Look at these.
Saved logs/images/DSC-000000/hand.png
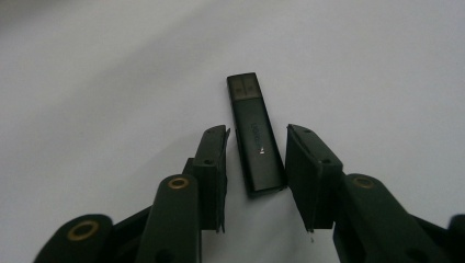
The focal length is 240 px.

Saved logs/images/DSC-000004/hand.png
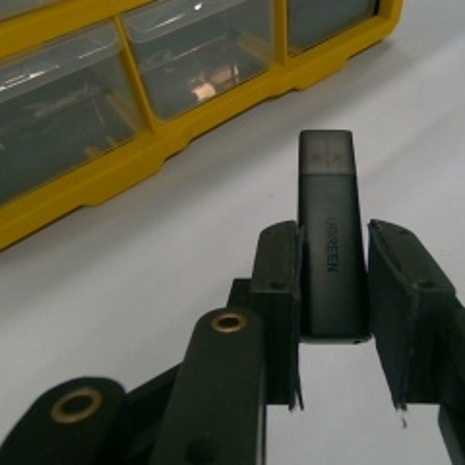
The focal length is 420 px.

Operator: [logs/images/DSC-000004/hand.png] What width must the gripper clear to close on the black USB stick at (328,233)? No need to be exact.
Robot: 13 mm
